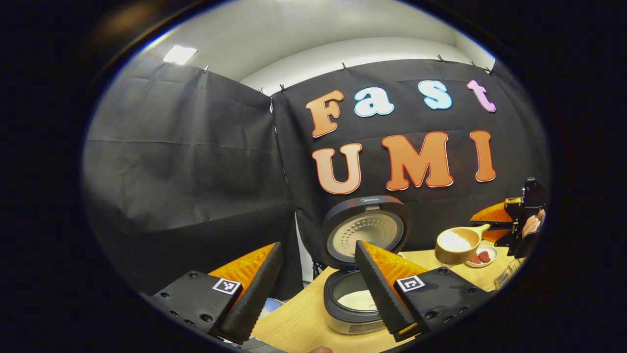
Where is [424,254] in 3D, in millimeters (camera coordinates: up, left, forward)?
(-431, -551, 545)

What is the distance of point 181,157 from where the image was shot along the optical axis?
490mm

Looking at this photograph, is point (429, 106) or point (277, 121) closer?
point (429, 106)

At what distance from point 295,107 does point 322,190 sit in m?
0.732

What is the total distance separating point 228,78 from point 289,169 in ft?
2.961

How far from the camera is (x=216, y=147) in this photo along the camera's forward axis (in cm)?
67.2

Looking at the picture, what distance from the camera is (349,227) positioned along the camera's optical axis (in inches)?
13.53

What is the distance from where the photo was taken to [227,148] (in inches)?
29.08

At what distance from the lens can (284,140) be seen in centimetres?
111.3

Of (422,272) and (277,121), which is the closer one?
(422,272)

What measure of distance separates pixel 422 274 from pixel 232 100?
3.767ft

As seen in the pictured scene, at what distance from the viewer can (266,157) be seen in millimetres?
1001

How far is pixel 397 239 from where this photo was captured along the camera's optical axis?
343mm

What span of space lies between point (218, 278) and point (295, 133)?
1132mm

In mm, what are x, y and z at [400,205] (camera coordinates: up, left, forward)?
(-67, -189, 298)

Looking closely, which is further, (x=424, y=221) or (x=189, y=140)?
(x=424, y=221)

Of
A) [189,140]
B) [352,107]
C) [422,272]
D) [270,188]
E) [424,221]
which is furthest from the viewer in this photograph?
[270,188]

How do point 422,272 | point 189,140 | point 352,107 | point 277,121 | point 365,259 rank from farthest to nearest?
point 277,121, point 352,107, point 189,140, point 365,259, point 422,272

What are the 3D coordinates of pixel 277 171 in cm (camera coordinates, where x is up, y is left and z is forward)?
(5.1, 24.8, 107.1)

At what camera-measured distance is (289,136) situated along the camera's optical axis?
1102 mm

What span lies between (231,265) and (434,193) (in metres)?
0.830

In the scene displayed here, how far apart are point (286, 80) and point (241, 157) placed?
3.220 ft

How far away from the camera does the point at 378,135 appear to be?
75.1 centimetres
